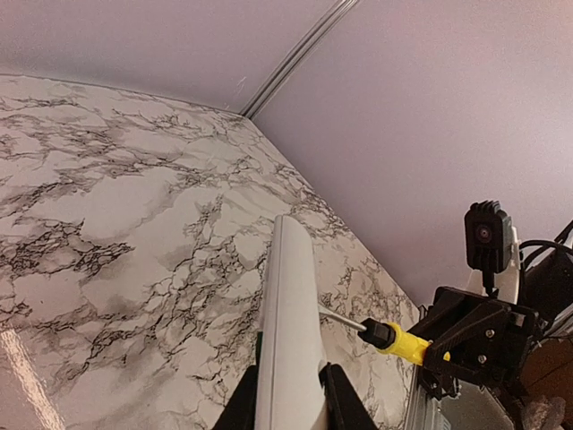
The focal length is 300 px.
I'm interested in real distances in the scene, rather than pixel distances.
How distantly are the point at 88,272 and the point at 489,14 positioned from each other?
951 millimetres

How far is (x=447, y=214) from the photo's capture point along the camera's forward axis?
67.6cm

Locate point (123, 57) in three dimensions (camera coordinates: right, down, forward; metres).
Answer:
(-0.302, -0.291, 0.429)

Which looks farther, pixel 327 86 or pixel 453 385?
pixel 327 86

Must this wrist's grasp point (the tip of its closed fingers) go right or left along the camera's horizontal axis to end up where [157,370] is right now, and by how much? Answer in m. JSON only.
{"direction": "left", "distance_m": 0.106}

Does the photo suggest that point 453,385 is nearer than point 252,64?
Yes

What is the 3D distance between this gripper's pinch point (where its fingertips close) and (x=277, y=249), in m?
0.050

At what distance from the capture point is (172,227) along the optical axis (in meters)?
0.326

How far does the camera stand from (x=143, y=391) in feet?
0.591

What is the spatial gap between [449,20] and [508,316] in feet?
2.483

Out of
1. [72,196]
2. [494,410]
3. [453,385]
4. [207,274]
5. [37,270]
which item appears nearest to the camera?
[37,270]

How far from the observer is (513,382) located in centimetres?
17.3

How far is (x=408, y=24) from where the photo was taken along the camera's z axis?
63.9 cm

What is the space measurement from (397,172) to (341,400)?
713 millimetres

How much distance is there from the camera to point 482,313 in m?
0.184

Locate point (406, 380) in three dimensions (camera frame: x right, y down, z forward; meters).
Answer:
(0.188, 0.262, 0.428)

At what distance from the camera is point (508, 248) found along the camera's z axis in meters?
0.195

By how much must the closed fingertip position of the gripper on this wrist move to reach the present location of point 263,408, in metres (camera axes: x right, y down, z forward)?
(-0.008, -0.009, -0.031)

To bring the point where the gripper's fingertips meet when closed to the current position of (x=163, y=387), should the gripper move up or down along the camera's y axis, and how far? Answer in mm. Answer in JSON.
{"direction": "down", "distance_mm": 74}

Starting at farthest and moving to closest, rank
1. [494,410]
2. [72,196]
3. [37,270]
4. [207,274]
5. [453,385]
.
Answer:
[494,410], [453,385], [207,274], [72,196], [37,270]

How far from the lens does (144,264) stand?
0.264 meters

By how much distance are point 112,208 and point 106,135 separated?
0.134 metres

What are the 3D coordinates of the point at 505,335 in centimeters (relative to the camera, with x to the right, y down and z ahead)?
(16.8, 9.0, 18.6)

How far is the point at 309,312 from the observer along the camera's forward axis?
0.094m

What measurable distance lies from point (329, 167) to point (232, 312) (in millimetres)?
564

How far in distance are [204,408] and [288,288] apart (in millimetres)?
178
